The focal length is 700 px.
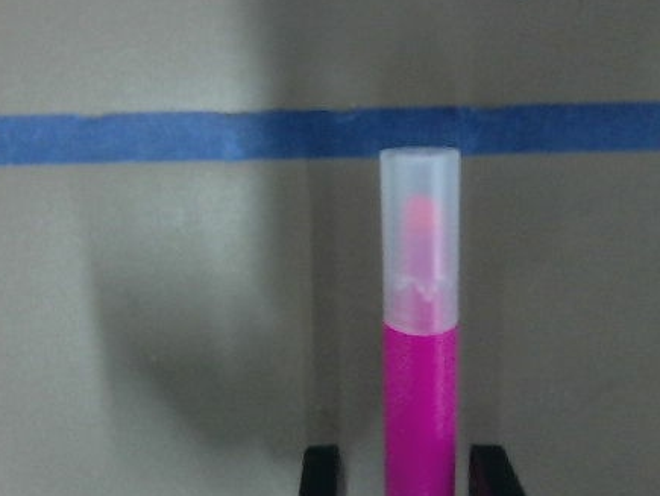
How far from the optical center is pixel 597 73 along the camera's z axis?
5.58 inches

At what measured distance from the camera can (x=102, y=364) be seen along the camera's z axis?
15.5cm

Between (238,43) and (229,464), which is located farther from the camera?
(229,464)

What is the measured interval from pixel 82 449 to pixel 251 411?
39 millimetres

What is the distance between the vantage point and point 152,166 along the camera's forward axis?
14.5 centimetres

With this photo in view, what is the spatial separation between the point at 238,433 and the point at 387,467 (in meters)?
0.04

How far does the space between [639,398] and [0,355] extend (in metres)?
0.14

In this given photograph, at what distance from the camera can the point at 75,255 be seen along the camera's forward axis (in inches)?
5.86

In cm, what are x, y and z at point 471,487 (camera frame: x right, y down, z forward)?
(3.1, 5.3, 15.6)

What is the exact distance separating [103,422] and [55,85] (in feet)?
0.24

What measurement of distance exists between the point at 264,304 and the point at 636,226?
8.2cm

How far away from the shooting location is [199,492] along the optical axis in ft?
0.53

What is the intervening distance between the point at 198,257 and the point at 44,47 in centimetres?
5.1

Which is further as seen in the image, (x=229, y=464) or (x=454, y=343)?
(x=229, y=464)

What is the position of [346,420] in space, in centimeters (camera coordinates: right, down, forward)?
(0.4, 3.9, 15.9)

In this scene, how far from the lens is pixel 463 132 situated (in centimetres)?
14.4

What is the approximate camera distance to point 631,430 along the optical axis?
0.16 m

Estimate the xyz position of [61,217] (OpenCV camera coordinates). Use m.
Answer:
(-0.055, -0.006, 0.147)

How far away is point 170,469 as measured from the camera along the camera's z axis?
0.527 feet

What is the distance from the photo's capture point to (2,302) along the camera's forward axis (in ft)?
0.49
